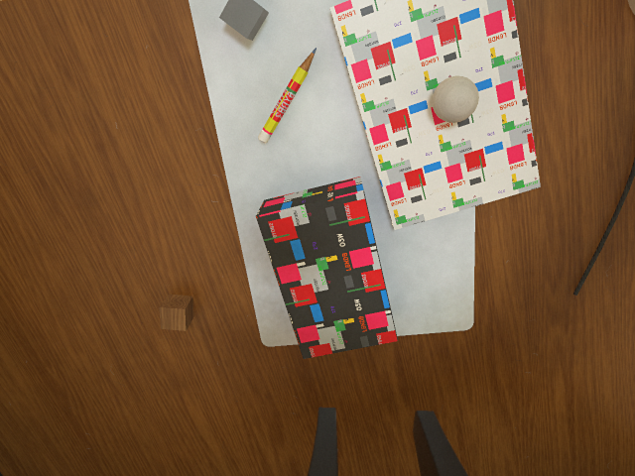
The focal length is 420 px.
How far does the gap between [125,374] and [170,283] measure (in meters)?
0.159

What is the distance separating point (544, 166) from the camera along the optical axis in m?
0.427

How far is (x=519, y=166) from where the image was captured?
1.357 ft

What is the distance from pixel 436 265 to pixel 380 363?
15.0 cm

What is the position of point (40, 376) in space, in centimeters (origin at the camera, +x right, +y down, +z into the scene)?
(-37.2, 18.6, 55.5)

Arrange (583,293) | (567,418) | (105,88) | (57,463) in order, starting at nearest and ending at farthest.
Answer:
(105,88)
(583,293)
(567,418)
(57,463)

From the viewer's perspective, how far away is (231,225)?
18.25 inches

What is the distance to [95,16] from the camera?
38.9cm

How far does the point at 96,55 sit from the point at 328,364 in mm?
428

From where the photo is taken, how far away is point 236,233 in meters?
0.467

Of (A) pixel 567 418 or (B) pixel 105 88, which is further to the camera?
(A) pixel 567 418

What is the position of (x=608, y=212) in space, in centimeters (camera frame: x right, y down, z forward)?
(30.9, -2.7, 44.3)

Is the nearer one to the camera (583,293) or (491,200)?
(491,200)

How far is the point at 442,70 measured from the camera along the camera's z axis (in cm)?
38.3

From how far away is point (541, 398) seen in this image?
0.539 m

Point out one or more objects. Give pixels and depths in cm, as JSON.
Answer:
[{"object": "ball", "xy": [455, 99], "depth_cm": 35.5}, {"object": "book", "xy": [404, 85], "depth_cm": 38.9}, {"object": "pencil", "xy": [286, 98], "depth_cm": 40.0}, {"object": "cube", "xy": [177, 312], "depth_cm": 47.5}, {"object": "block", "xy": [244, 17], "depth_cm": 35.8}, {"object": "box", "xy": [327, 268], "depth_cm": 41.7}]

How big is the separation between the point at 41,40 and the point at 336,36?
28.3cm

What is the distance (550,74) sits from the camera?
394 millimetres
